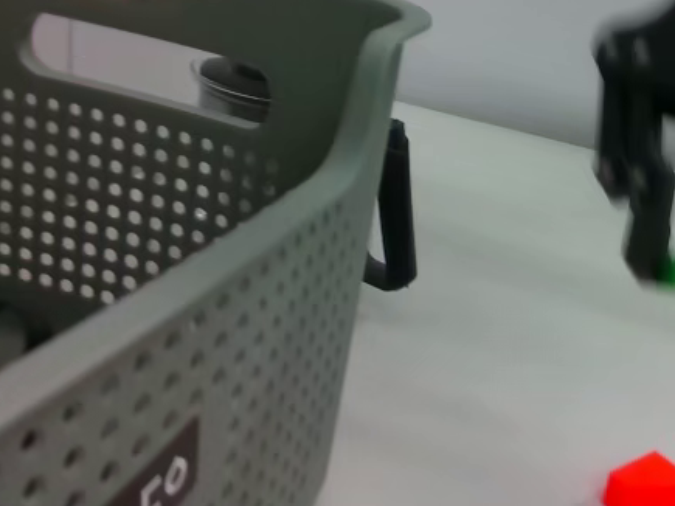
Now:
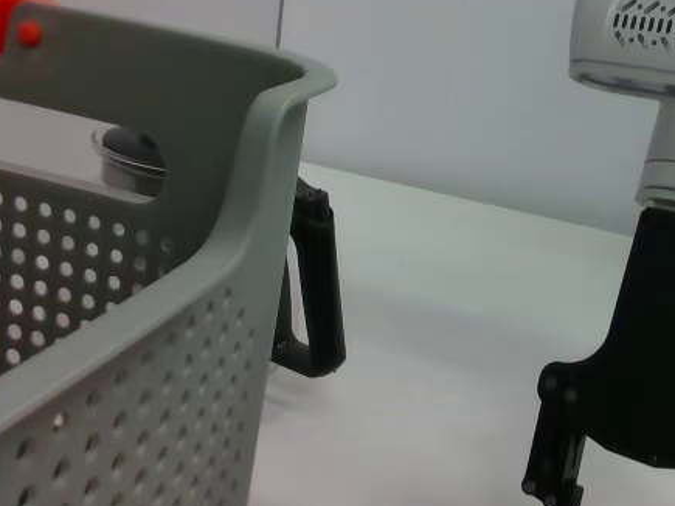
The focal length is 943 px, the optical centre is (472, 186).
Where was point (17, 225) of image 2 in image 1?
[137, 145]
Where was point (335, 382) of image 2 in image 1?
[407, 298]
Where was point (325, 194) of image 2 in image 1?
[401, 124]
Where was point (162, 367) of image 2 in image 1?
[290, 266]
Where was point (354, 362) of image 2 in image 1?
[424, 281]
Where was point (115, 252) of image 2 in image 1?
[224, 171]
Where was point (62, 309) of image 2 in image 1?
[177, 220]
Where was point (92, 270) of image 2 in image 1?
[204, 187]
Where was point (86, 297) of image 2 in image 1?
[198, 210]
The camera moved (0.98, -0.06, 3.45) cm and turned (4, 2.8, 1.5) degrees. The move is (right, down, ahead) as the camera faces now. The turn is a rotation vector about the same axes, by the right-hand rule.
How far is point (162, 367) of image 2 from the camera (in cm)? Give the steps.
Same point in image 1: (290, 266)
Lens distortion: small
Without the rotation = (290, 266) rotated by (-4, -2.8, -1.5) degrees = (243, 340)
Parallax in x = 243 - 162 = 81 px
Pixels from centre = 243 - 472 = -229 px
Depth = (focal length * move right - pixels from centre * move ahead) / parallax = (943 * 0.98 - (-229) * 3.45) / 81 = (924.14 - (-790.05)) / 81 = 1714.19 / 81 = 21.2 cm
